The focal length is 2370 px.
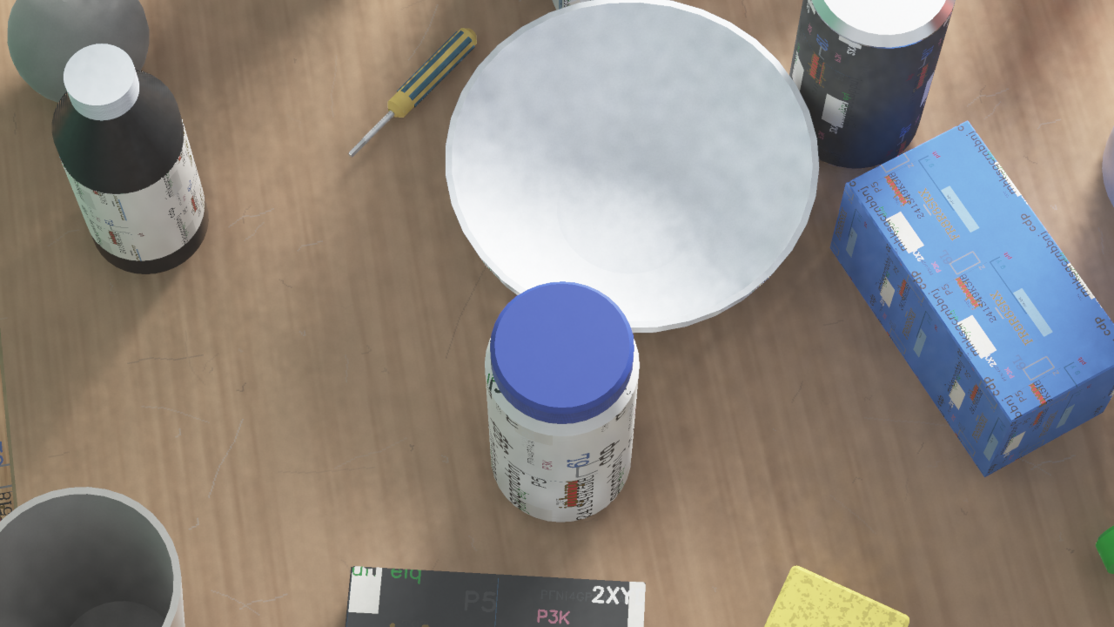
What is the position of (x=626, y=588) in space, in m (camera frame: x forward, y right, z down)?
(1.019, 0.030, 0.118)

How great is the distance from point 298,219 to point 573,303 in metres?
0.212

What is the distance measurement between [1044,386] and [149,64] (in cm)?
46.1

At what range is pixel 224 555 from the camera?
1.060 metres

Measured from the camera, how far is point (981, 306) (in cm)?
103.6

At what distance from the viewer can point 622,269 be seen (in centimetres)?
111.4

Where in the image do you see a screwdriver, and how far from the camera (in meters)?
(425, 79), 1.148 meters

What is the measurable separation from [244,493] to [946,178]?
34.7cm

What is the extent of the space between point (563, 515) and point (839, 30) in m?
0.246

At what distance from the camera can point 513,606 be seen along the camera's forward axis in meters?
1.015

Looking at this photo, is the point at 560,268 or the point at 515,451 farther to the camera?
the point at 560,268

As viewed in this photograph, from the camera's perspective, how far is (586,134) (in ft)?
3.746

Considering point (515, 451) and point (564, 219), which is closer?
point (515, 451)

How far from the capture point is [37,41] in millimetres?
1101

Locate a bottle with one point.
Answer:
(129,162)

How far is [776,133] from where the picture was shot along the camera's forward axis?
3.648 ft

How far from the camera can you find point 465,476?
1.076 meters

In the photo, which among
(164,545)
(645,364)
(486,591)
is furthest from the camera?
(645,364)

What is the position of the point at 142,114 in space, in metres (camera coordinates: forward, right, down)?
(1.019, -0.178, -0.086)
